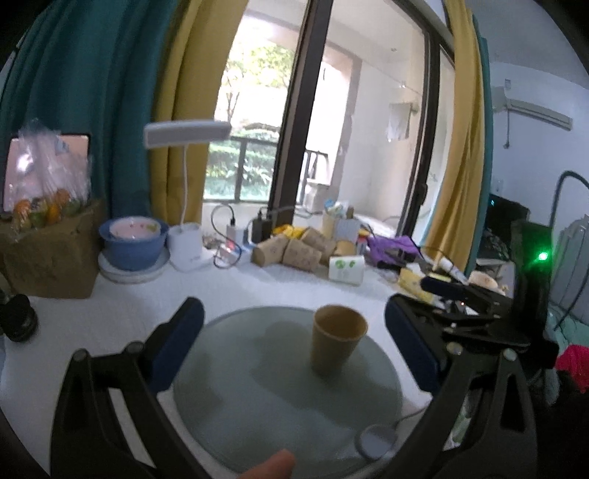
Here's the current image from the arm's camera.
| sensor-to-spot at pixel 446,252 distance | 40.7 inches |
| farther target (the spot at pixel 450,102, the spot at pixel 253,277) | The spot at pixel 450,102 |
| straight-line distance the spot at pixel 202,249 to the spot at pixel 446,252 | 46.7 inches |
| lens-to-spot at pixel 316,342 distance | 10.2 inches |
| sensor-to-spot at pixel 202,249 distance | 21.2 inches |
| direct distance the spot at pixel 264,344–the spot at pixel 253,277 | 8.2 inches |
